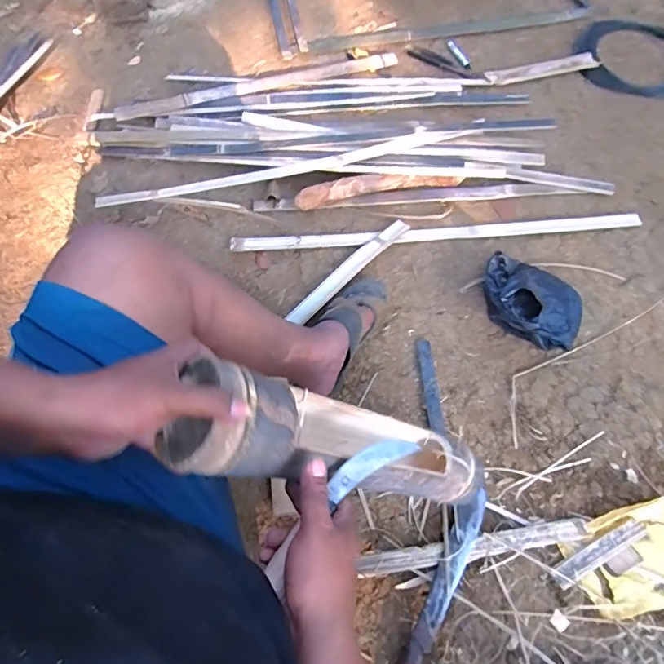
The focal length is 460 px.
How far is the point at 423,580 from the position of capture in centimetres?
69.6

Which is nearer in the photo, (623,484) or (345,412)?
(345,412)

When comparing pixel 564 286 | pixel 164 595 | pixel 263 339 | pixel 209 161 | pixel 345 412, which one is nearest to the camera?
pixel 164 595

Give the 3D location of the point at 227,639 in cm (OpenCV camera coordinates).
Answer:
(-5.8, 17.0, 25.7)

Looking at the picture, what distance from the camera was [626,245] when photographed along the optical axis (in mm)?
1005

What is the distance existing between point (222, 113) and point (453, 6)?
0.838m

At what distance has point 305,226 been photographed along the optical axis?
1.030m

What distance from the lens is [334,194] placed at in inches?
40.68

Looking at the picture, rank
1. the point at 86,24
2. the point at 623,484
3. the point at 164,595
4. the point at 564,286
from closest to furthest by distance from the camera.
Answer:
1. the point at 164,595
2. the point at 623,484
3. the point at 564,286
4. the point at 86,24

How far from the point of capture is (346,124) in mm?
1155

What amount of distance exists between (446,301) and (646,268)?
0.431m

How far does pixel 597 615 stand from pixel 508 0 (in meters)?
1.652

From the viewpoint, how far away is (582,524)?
731 millimetres

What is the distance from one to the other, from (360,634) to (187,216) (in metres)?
0.885

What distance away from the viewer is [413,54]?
1.342m

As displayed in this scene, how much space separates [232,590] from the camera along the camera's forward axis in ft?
1.027

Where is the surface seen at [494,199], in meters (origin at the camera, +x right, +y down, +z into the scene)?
(0.373, -0.304, 1.064)

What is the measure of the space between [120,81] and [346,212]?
832 millimetres

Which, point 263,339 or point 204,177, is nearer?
point 263,339

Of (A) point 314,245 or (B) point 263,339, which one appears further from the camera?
(A) point 314,245

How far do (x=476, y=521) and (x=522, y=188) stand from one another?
2.456 ft

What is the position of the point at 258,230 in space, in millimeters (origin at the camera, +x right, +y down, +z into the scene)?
(-163, -227, 1040)

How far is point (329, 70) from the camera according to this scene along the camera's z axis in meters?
1.278
